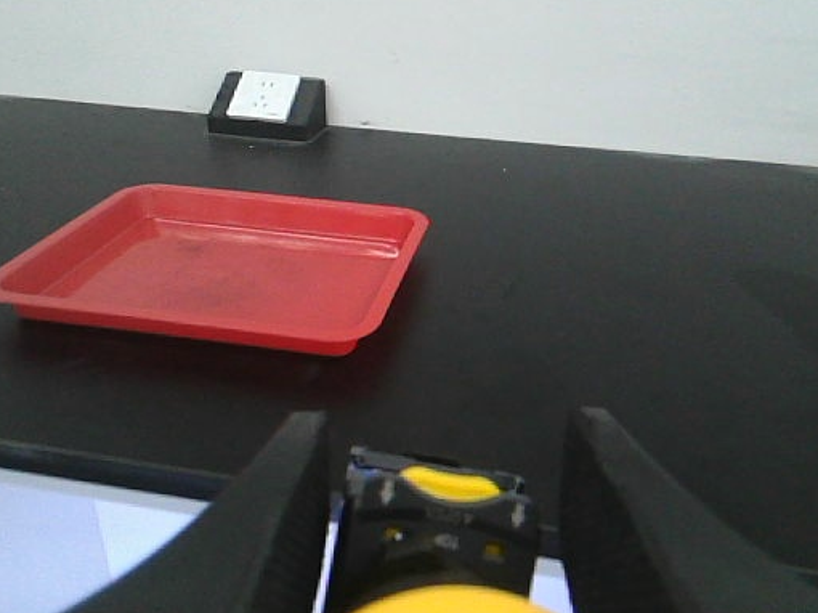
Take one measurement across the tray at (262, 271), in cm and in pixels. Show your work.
True span ≈ 33.6 cm
Edge pixels: (28, 248), (400, 285)
Span in pixels = √((400 − 28)² + (285 − 248)²) = 374 px
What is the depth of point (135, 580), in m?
0.074
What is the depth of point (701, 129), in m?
1.099
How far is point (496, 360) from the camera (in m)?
0.634
